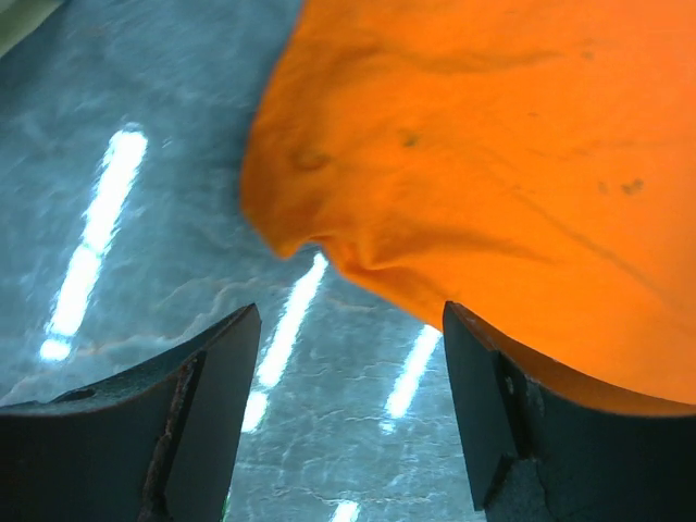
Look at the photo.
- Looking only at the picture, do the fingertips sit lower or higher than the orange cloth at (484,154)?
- Lower
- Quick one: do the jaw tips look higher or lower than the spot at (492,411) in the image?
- Higher
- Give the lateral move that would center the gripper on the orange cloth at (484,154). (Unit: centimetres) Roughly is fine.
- Right 7 cm
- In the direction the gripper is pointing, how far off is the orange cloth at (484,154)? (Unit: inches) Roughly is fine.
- About 4 in
